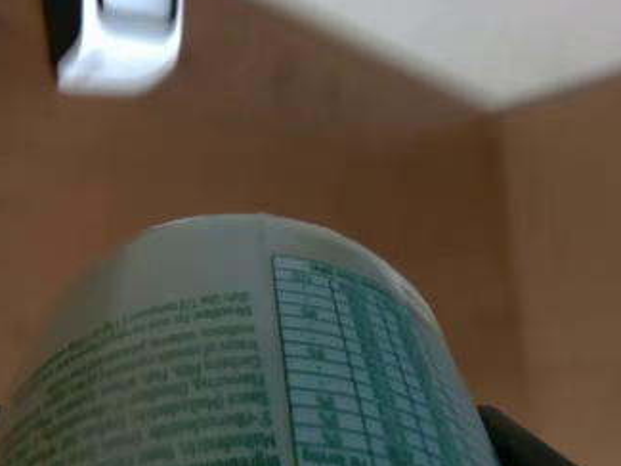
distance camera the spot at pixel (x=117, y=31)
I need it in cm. about 42.4 centimeters
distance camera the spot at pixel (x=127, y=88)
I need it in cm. about 48.8 centimeters
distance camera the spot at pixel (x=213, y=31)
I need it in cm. about 59.7 centimeters
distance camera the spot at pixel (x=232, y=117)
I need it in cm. about 60.0 centimeters
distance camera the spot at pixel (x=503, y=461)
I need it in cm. about 8.3 centimeters
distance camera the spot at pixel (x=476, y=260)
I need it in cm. about 98.4 centimeters
